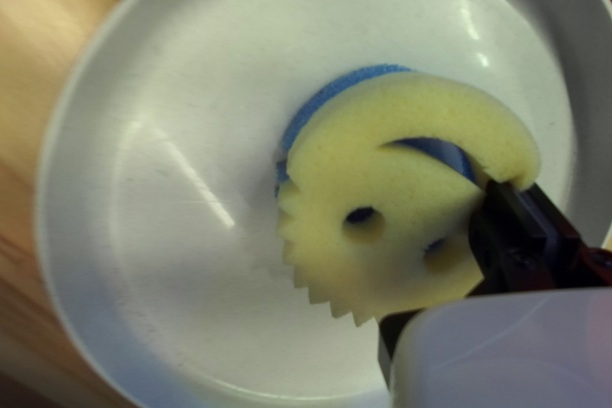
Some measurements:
> Can you tell how far the sponge is from the camera?
13.9 centimetres
> To pick up the sponge, how wide is it across?
7.4 centimetres
